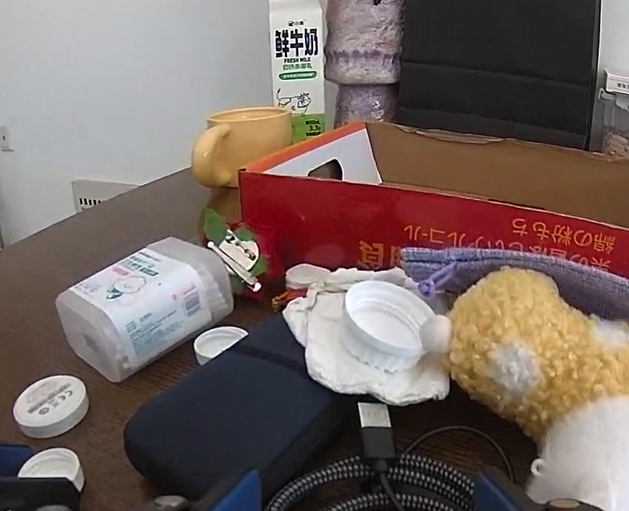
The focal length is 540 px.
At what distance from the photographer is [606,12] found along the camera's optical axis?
1.997 ft

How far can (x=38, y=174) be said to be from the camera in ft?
4.778

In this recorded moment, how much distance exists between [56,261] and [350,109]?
0.477 metres

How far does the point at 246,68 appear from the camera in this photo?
963 mm

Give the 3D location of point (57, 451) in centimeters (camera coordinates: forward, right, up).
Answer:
(20.2, -11.3, -7.9)

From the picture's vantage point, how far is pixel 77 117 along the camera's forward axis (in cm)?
127.3

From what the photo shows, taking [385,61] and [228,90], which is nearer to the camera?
[385,61]

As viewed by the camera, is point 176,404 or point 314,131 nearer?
point 176,404

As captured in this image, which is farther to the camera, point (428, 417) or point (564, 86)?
point (564, 86)

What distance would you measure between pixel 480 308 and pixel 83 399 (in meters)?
0.188

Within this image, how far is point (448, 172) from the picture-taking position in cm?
51.9

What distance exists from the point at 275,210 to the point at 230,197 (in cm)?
21.0

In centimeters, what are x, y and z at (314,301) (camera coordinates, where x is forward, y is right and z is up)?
(25.6, 0.0, -2.2)

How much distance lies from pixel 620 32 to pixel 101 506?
770 millimetres

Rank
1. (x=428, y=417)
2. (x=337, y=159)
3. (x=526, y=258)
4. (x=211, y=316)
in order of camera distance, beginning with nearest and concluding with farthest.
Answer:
(x=526, y=258), (x=428, y=417), (x=211, y=316), (x=337, y=159)

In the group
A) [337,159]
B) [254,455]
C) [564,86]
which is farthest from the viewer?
[564,86]

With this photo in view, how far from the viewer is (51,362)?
286mm

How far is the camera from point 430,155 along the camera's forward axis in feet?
1.710

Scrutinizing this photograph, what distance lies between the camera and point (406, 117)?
2.358ft

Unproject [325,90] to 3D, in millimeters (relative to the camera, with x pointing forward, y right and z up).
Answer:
(804, 12, 254)

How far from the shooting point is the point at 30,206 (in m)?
1.535

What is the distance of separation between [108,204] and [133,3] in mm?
714

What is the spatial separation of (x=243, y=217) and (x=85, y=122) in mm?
1089
